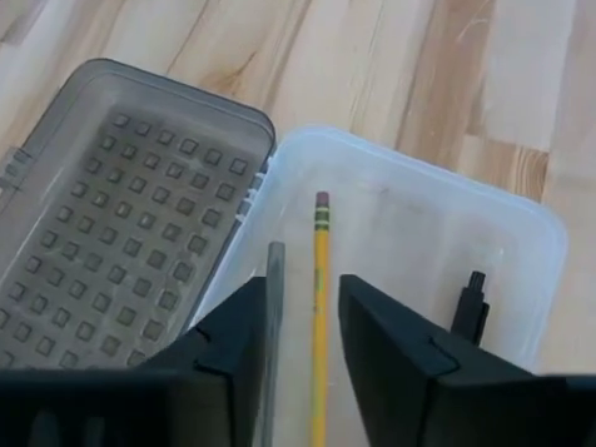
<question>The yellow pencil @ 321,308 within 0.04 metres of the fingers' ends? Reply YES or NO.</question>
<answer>NO</answer>
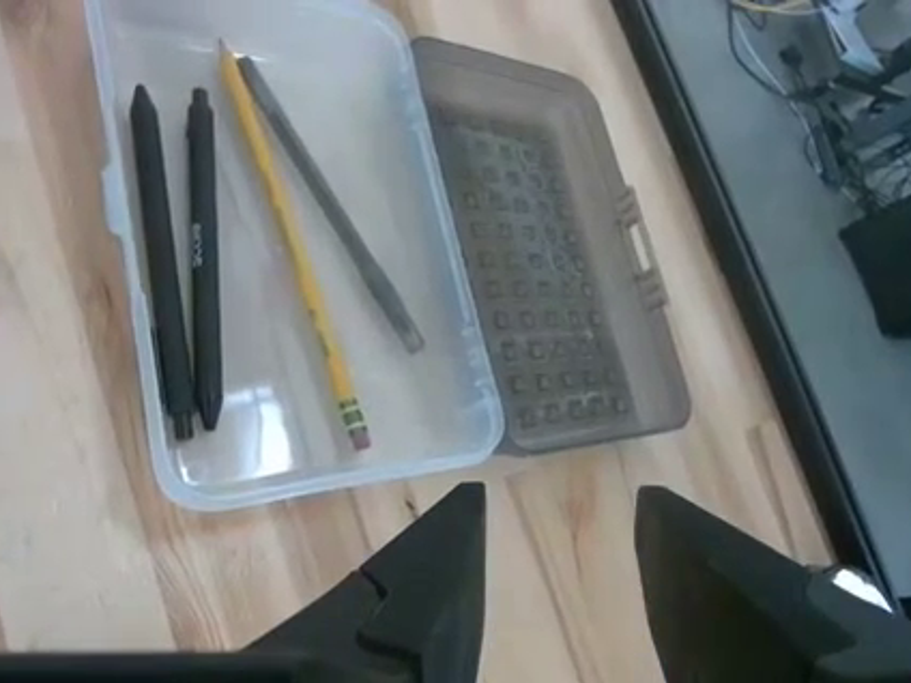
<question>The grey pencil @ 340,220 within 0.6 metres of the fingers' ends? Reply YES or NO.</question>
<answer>YES</answer>
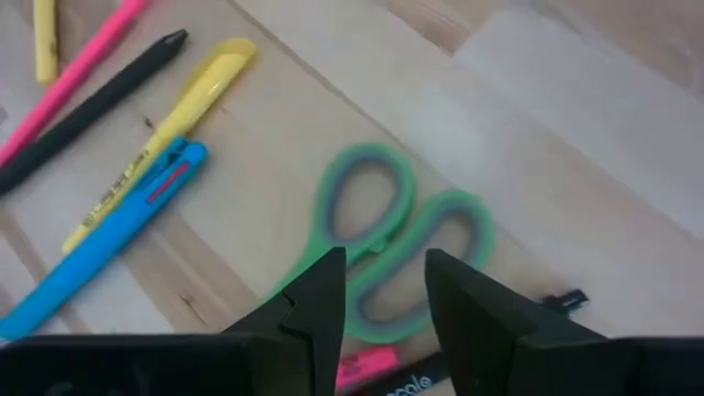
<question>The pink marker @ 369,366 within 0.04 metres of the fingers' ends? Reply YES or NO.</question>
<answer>NO</answer>
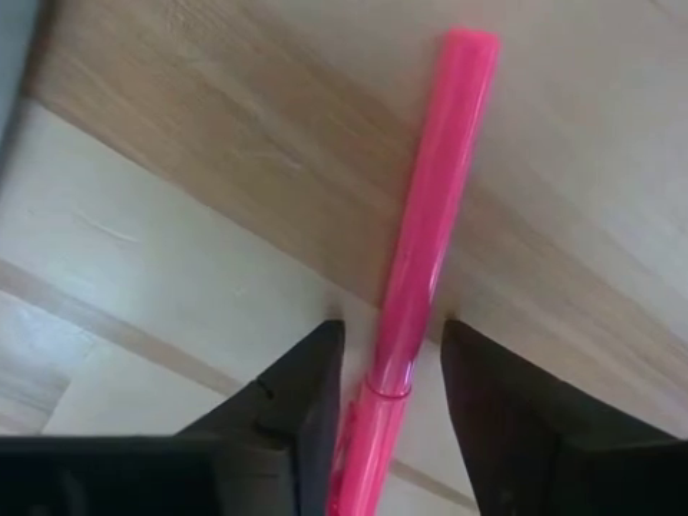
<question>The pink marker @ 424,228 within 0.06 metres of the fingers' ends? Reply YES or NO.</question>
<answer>YES</answer>
